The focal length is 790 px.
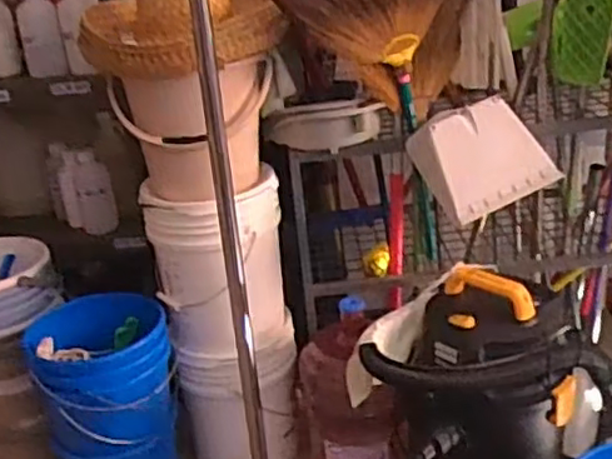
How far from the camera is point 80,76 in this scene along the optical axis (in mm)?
1938

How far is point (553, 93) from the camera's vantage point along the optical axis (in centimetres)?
186.5

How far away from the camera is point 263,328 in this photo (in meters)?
1.762

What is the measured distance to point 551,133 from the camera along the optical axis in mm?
1902

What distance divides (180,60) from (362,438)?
91.1 centimetres

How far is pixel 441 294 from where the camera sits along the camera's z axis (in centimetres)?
158.9

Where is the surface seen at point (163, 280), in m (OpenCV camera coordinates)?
(-0.317, 0.114, 1.744)

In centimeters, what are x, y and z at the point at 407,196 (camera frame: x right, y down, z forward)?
(25.8, -8.3, 200.4)

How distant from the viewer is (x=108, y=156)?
84.37 inches

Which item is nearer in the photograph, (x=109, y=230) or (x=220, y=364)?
(x=220, y=364)

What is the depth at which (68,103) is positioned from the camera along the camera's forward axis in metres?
2.071

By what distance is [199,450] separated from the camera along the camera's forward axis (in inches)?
74.55

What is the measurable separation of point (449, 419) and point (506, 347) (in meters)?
0.185

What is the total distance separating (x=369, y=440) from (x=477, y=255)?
666mm

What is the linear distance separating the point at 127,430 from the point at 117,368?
146 millimetres

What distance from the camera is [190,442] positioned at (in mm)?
1878

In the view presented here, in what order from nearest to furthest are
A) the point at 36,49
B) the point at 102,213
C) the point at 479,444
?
the point at 479,444 → the point at 36,49 → the point at 102,213

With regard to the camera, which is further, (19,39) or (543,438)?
(19,39)

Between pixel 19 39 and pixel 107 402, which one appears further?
pixel 19 39

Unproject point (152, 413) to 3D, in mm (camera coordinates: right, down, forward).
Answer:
(-336, 402, 1717)

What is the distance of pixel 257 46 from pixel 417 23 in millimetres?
348

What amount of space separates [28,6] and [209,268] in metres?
0.787

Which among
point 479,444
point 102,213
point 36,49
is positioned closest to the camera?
point 479,444
